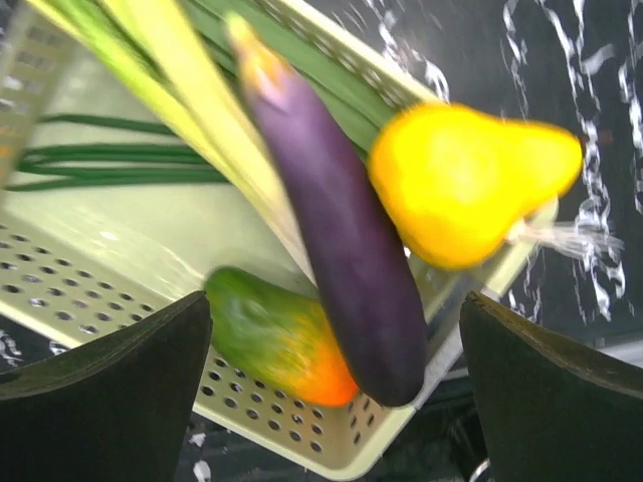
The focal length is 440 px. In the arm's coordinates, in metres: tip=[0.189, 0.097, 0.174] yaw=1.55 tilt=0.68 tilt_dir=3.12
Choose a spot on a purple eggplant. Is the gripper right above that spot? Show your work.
Purple eggplant: pixel (346, 231)
Spot straight below the gripper: (334, 264)
Gap right in the picture: about 0.006 m
Gap up in the picture: about 0.015 m
Picture right, in the arm's axes = (cos(yaw), sin(yaw)) = (cos(1.55), sin(1.55)) = (0.021, 1.000)
Picture up, in the arm's axes = (-sin(yaw), cos(yaw)) = (-1.000, 0.021)
Move = gap right * picture right + gap up * picture up = 0.006 * (0.021, 1.000) + 0.015 * (-1.000, 0.021) = (-0.015, 0.006) m
Goal = tip + move = (0.189, 0.097) + (-0.015, 0.006) = (0.174, 0.103) m
Distance to move = sqrt((-0.015)^2 + 0.006^2) = 0.016 m
Lined up (within 0.02 m)? 0.016 < 0.02, so yes
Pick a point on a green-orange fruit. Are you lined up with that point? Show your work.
Green-orange fruit: pixel (280, 336)
Spot straight below the gripper: (334, 264)
Gap right in the picture: about -0.033 m
Gap up in the picture: about -0.058 m
Picture right, in the arm's axes = (cos(yaw), sin(yaw)) = (cos(1.55), sin(1.55)) = (0.021, 1.000)
Picture up, in the arm's axes = (-sin(yaw), cos(yaw)) = (-1.000, 0.021)
Move = gap right * picture right + gap up * picture up = -0.033 * (0.021, 1.000) + (-0.058) * (-1.000, 0.021) = (0.057, -0.034) m
Goal = tip + move = (0.189, 0.097) + (0.057, -0.034) = (0.246, 0.063) m
Distance to move = sqrt(0.057^2 + (-0.034)^2) = 0.066 m
Lined up (within 0.02 m)? 0.066 >= 0.02, so no
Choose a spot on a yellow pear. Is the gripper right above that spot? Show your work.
Yellow pear: pixel (461, 181)
Spot straight below the gripper: (334, 264)
Gap right in the picture: about 0.049 m
Gap up in the picture: about 0.039 m
Picture right, in the arm's axes = (cos(yaw), sin(yaw)) = (cos(1.55), sin(1.55)) = (0.021, 1.000)
Picture up, in the arm's axes = (-sin(yaw), cos(yaw)) = (-1.000, 0.021)
Move = gap right * picture right + gap up * picture up = 0.049 * (0.021, 1.000) + 0.039 * (-1.000, 0.021) = (-0.038, 0.050) m
Goal = tip + move = (0.189, 0.097) + (-0.038, 0.050) = (0.151, 0.147) m
Distance to move = sqrt((-0.038)^2 + 0.050^2) = 0.063 m
Lined up (within 0.02 m)? 0.063 >= 0.02, so no
